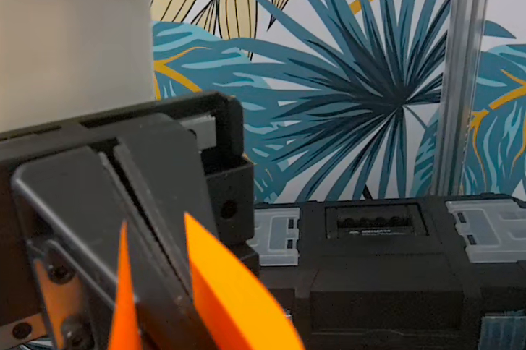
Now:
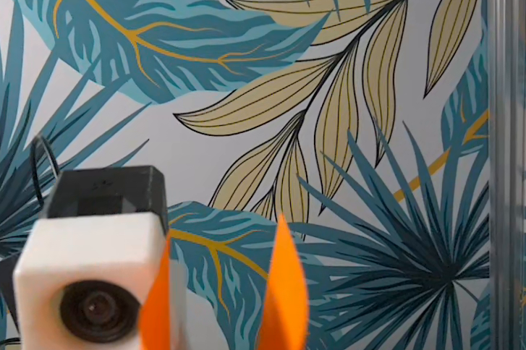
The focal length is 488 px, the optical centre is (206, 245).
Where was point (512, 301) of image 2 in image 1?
[459, 127]
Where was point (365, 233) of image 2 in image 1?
[316, 52]
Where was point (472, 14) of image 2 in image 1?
out of view
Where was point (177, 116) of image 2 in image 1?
out of view
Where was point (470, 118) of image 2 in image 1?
out of view
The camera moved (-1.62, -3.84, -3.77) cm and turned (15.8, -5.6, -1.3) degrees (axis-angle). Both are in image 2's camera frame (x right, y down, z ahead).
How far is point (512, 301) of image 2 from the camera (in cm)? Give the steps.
Match in image 1: (459, 127)
Lens distortion: small, but non-square pixels can throw off triangulation
Depth: about 77.8 cm
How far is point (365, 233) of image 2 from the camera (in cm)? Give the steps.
Match in image 1: (316, 52)
Lens distortion: small, but non-square pixels can throw off triangulation
Depth: about 74.0 cm
